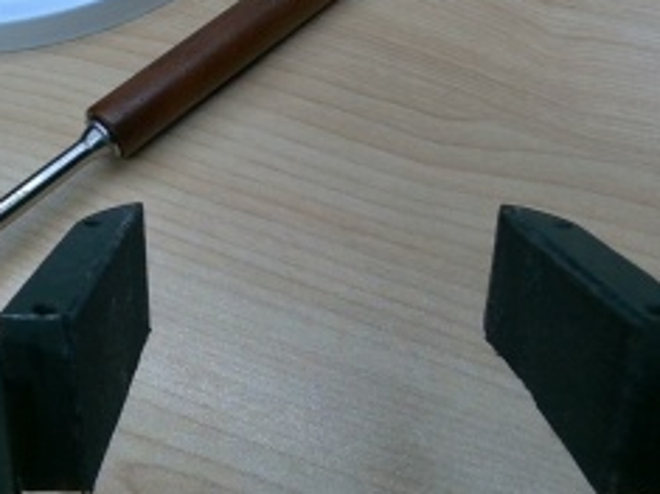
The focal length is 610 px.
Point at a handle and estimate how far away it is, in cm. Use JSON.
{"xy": [169, 88], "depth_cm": 17.8}
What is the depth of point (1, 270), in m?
0.164
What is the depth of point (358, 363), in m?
0.149
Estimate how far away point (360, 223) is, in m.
0.170
